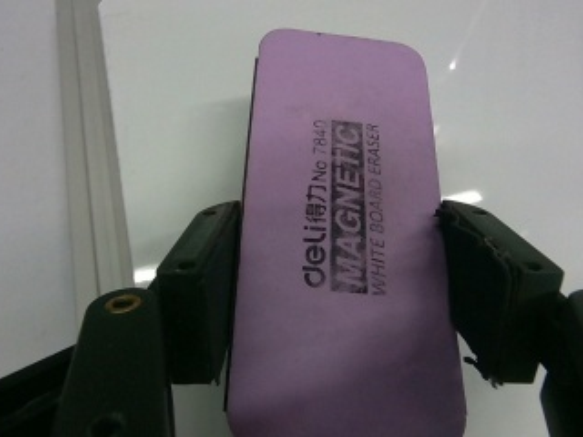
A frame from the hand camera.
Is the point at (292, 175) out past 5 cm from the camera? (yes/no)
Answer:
Yes
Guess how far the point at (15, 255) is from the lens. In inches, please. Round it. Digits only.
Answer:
5
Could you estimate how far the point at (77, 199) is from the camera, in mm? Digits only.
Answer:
144
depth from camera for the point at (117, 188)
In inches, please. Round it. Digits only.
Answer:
6
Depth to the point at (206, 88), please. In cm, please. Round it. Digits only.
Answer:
16
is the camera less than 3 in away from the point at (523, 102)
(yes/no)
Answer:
No
